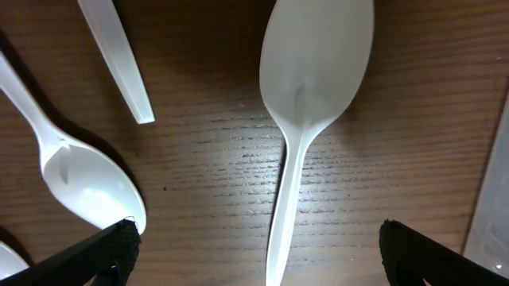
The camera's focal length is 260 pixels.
Relative to the gripper, where exactly is the white spoon at pixel (13, 264): left/right, above/below, ahead/behind? Answer in a sentence.
Answer:
The arm brings its fingertips to the white spoon at pixel (13, 264) by translating the gripper 5.1 in left, 1.9 in down and 1.0 in forward.
In this image, is the white handle at pixel (281, 229) less than 4 in from the tips of the fingers? (Y/N)
Answer:
Y.
